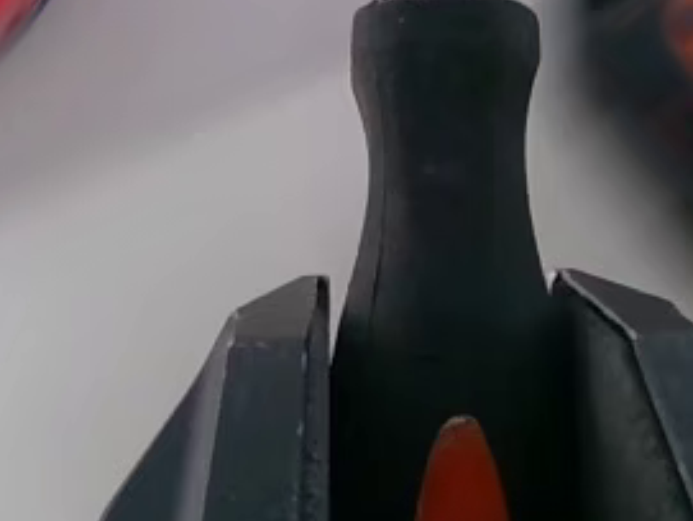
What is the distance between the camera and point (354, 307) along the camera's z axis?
0.087 meters

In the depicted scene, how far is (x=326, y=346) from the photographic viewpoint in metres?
0.086

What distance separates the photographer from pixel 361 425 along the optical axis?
0.079 meters

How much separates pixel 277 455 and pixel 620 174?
0.518 ft

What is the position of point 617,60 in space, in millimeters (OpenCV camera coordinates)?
(57, -42, 211)

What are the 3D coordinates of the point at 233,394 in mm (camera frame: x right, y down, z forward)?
(-8, 10, 73)

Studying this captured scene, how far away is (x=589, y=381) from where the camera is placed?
0.264ft

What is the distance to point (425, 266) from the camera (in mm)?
84

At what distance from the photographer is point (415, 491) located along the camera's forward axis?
76 millimetres

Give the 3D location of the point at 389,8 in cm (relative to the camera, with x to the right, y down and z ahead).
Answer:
(0.4, -2.3, 9.4)

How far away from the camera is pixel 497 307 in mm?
82

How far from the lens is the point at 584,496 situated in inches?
3.11

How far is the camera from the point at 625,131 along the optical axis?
21.0 cm
